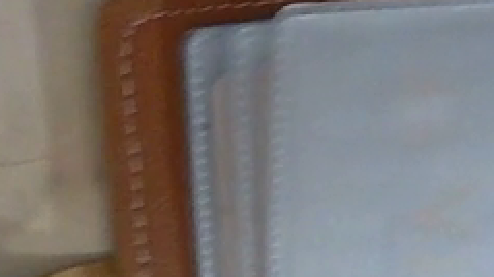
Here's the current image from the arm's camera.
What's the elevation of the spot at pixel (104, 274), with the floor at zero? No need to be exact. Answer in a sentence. Its height is 0 mm.
